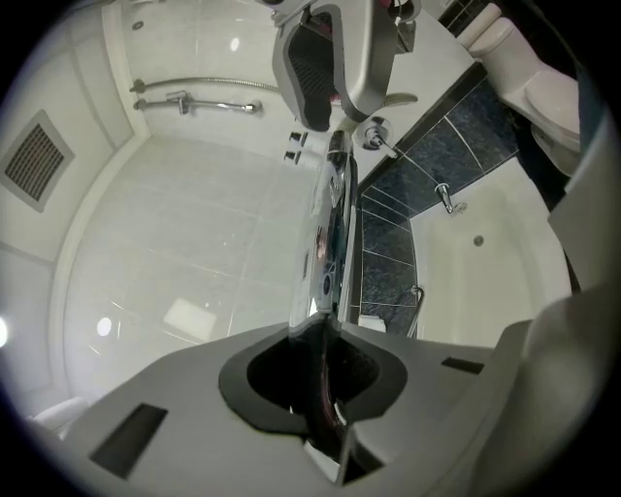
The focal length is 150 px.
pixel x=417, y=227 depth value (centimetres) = 82
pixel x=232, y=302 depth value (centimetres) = 42
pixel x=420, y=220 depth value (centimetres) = 81
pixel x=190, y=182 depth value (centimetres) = 48
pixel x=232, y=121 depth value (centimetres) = 47
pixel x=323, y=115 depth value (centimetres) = 9
